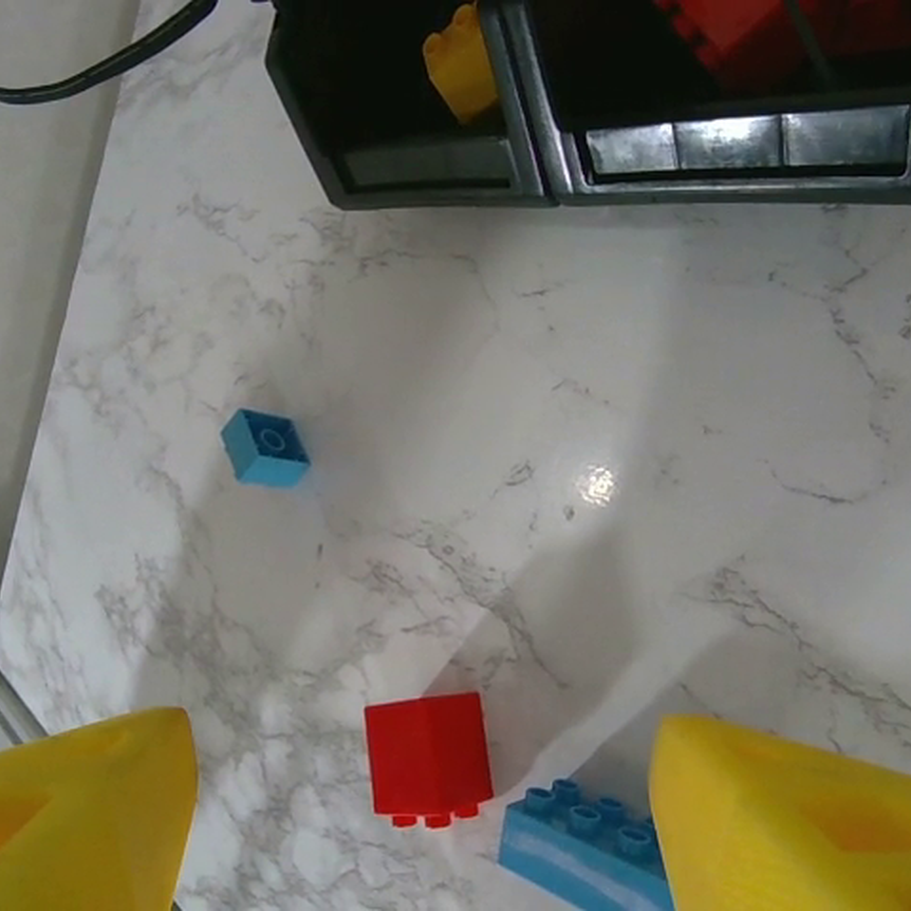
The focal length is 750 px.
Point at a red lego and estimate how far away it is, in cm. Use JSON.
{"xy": [429, 769], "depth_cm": 25.6}
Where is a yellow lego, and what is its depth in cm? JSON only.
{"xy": [454, 52], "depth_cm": 28.8}
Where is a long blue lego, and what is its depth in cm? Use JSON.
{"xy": [581, 849], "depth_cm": 21.5}
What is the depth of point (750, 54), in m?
0.22
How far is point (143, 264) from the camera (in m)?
0.52
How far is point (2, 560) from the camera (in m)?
0.67
